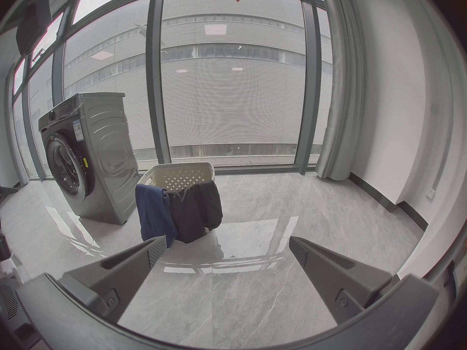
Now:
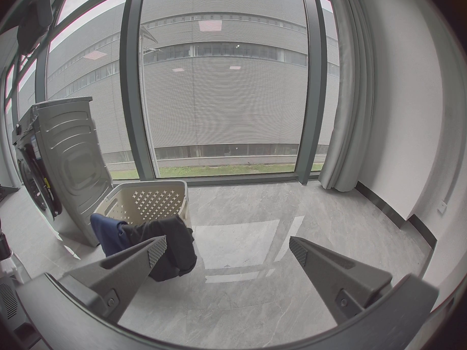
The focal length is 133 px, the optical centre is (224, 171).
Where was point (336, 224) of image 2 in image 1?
[330, 204]
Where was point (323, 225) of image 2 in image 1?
[318, 204]
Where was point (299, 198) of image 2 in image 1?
[299, 185]
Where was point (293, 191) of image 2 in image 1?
[293, 179]
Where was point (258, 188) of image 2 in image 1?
[263, 176]
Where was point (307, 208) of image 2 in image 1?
[305, 192]
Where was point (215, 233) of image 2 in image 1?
[230, 209]
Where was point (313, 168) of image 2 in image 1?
[311, 161]
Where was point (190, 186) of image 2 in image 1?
hidden
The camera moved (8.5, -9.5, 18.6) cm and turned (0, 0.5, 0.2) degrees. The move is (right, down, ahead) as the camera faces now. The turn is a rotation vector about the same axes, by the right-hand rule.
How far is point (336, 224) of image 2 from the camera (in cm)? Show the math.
In image 1: (330, 204)
Lens distortion: too large to triangulate
Depth by eye ~ 69.6 cm
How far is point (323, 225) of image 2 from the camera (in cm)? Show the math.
In image 1: (318, 204)
Lens distortion: too large to triangulate
Depth by eye ~ 70.6 cm
